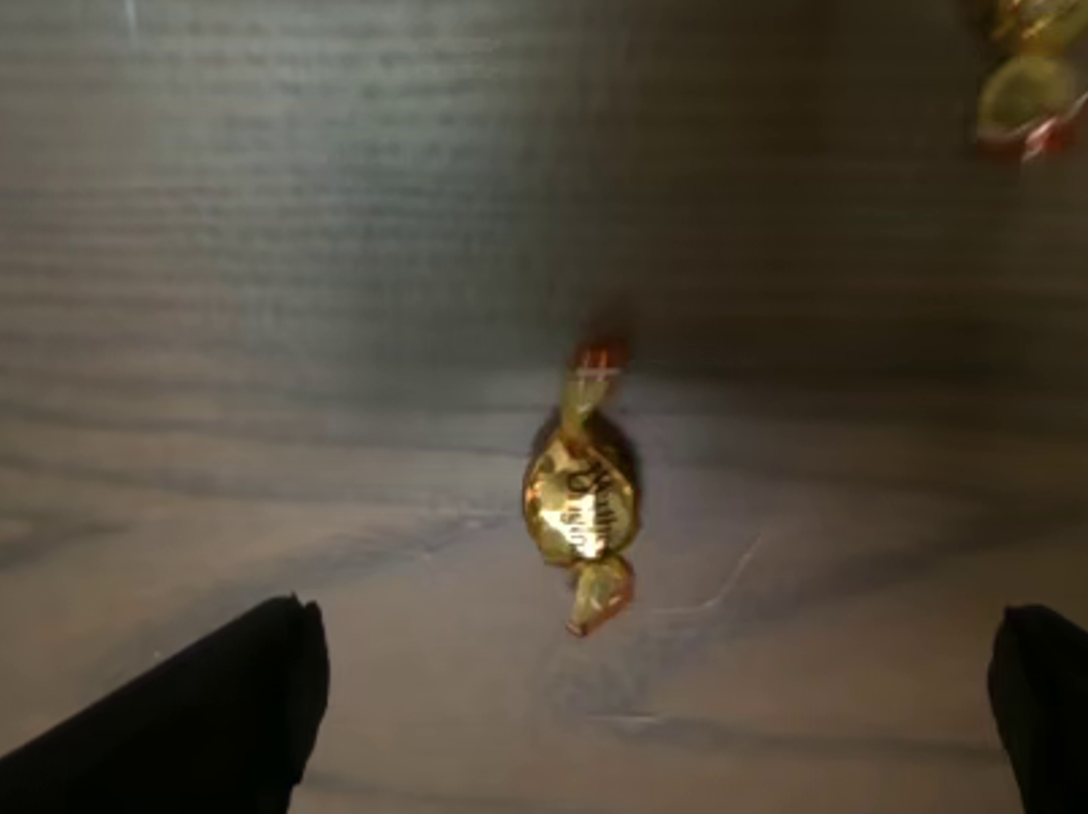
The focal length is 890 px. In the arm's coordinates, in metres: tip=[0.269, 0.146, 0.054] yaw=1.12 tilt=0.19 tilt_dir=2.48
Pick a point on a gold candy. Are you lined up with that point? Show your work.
Gold candy: at (580, 498)
Where the gripper would land: (660, 388)
Error right in the image ~ -0.014 m
Error up in the image ~ -0.015 m
Image right, in the arm's axes = (cos(yaw), sin(yaw)) = (cos(1.12), sin(1.12)) = (0.436, 0.900)
Image up, in the arm's axes = (-sin(yaw), cos(yaw)) = (-0.900, 0.436)
Move = error right * image right + error up * image up = -0.014 * (0.436, 0.900) + (-0.015) * (-0.900, 0.436) = (0.007, -0.019) m
New position = tip + move = (0.269, 0.146) + (0.007, -0.019) = (0.276, 0.127) m
Length of the move = sqrt(0.007**2 + (-0.019)**2) = 0.02025 m
Lined up (within 0.02 m)? 0.02025 >= 0.02, so no
